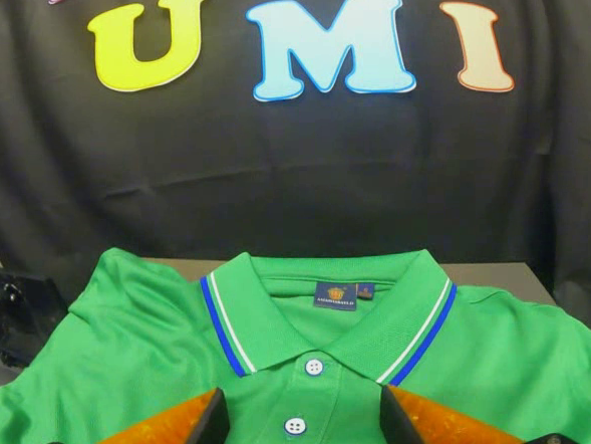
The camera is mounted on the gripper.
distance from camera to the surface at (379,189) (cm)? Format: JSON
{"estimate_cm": 74.3}
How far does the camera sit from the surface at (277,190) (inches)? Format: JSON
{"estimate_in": 30.3}
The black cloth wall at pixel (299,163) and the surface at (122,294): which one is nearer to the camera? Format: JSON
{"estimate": "surface at (122,294)"}
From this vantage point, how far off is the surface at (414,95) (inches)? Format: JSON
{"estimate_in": 25.2}
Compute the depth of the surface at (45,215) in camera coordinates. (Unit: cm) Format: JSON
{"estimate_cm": 71.5}
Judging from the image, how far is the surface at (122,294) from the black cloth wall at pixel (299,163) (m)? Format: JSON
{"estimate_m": 0.584}
